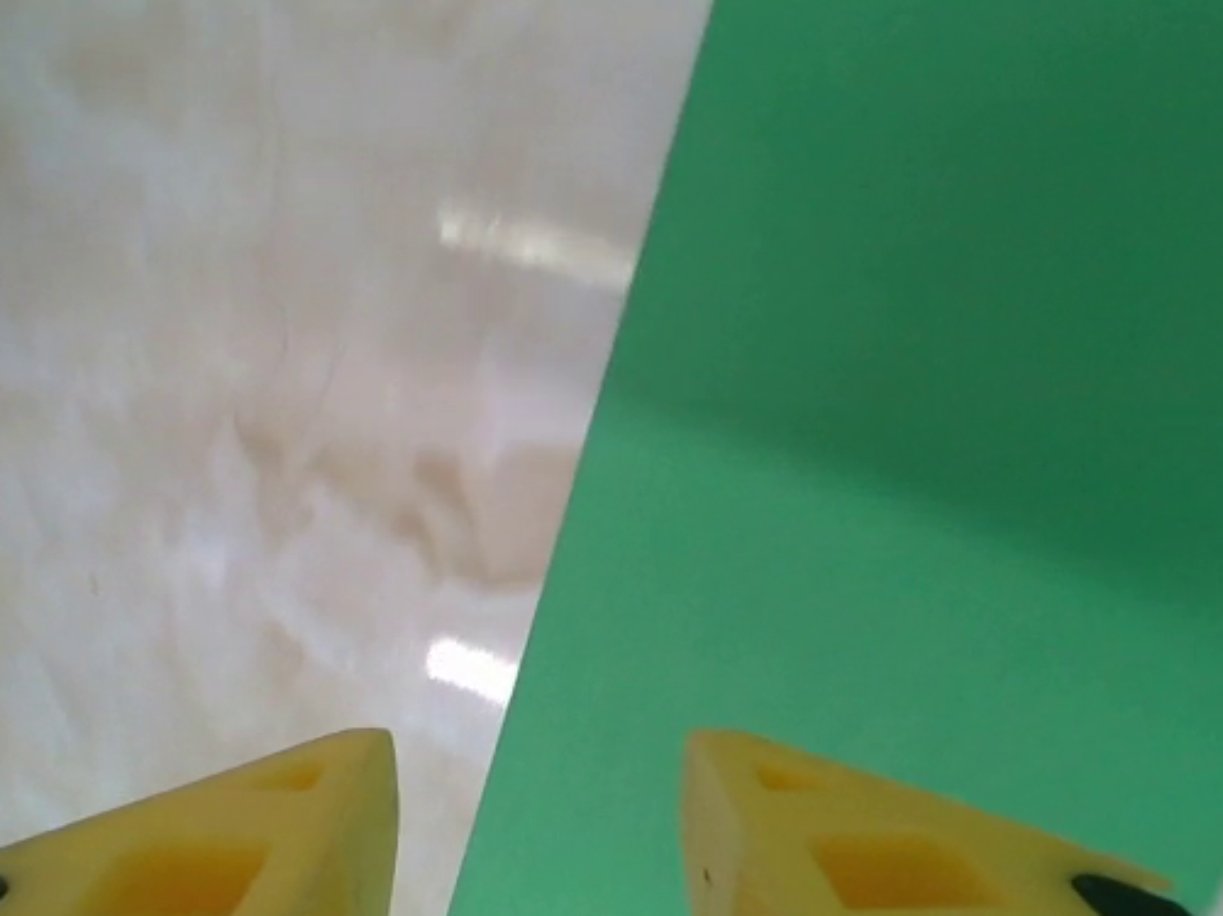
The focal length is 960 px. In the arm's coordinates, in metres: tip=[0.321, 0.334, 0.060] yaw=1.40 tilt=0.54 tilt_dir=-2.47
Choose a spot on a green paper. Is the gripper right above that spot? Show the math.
Green paper: at (943, 509)
Going straight down, the gripper lands at: (687, 615)
Error right in the picture ≈ 0.034 m
Error up in the picture ≈ 0.018 m
Picture right, in the arm's axes = (cos(yaw), sin(yaw)) = (cos(1.40), sin(1.40)) = (0.170, 0.985)
Picture up, in the arm's axes = (-sin(yaw), cos(yaw)) = (-0.985, 0.170)
Move = error right * picture right + error up * picture up = 0.034 * (0.170, 0.985) + 0.018 * (-0.985, 0.170) = (-0.012, 0.037) m
Goal = tip + move = (0.321, 0.334) + (-0.012, 0.037) = (0.309, 0.371) m
Distance to move = sqrt((-0.012)^2 + 0.037^2) = 0.039 m
Lined up (within 0.02 m)? 0.039 >= 0.02, so no
